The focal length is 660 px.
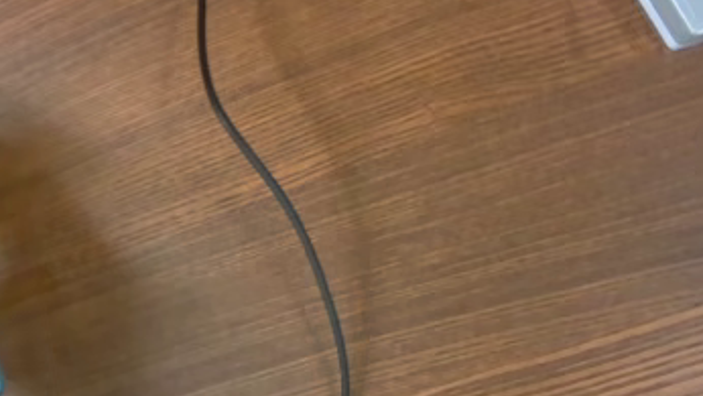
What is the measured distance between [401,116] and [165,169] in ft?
0.406

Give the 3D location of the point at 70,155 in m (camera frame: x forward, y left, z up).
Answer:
(0.345, 0.151, 0.023)

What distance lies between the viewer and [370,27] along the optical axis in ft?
1.097

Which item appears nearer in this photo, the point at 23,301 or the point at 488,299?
the point at 488,299

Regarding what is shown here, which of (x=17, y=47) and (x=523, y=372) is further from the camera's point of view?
(x=17, y=47)

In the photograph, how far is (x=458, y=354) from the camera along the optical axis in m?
0.323

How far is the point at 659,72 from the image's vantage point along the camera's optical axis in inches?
12.66

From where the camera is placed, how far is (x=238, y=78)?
0.339m

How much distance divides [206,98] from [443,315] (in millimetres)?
163

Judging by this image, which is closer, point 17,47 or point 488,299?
point 488,299

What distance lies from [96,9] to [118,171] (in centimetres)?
8.7

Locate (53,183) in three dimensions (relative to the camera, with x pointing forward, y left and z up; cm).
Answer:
(34.5, 16.1, 0.8)

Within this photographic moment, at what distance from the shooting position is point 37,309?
34.2cm

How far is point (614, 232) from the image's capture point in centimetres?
31.9

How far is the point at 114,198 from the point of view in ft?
1.120

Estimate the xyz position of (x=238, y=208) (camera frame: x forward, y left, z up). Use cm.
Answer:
(33.6, 5.8, -0.5)

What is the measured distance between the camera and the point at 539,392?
0.318 metres

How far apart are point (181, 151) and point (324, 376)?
13.7 cm

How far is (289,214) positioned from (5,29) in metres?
0.188

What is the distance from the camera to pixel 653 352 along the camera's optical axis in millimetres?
315

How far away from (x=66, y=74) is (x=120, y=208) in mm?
78
